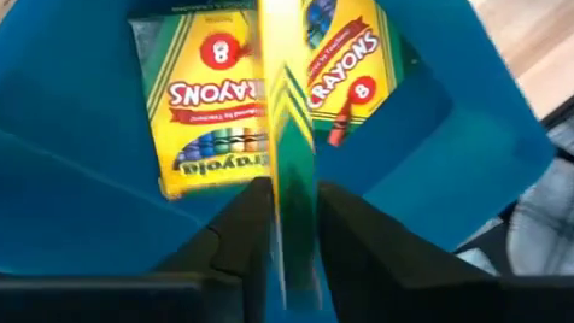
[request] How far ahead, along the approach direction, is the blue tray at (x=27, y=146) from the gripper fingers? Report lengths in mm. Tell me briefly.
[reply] Roughly 76 millimeters.
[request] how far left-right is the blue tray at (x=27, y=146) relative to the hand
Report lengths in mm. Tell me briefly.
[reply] 122 millimeters left.
